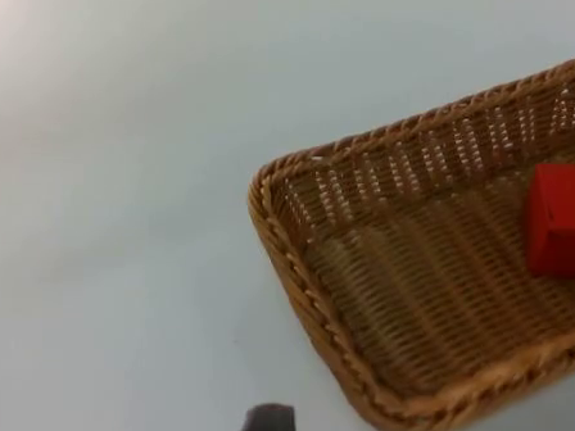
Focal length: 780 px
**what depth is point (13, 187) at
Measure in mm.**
549

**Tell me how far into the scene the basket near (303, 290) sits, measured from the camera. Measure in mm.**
424

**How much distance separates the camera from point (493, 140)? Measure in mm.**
520

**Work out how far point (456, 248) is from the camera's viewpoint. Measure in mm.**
495

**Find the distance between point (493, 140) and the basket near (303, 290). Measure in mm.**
183

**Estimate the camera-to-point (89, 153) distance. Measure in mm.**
569

